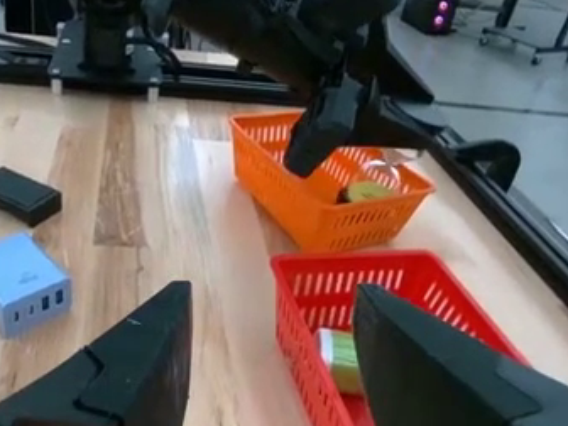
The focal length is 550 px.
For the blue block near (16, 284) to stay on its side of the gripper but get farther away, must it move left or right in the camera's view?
left
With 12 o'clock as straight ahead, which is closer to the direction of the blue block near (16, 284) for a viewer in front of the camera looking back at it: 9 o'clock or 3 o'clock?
3 o'clock
